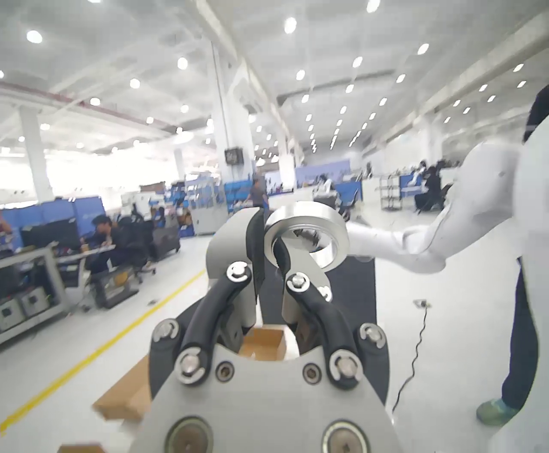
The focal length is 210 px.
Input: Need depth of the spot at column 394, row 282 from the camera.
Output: 2.27 metres
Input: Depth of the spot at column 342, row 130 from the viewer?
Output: 7.49 metres
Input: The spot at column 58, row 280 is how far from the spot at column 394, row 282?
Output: 4.05 metres
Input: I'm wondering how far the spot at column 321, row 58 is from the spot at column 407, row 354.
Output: 7.09 metres
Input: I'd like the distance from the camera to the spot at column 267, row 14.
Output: 4.25 metres
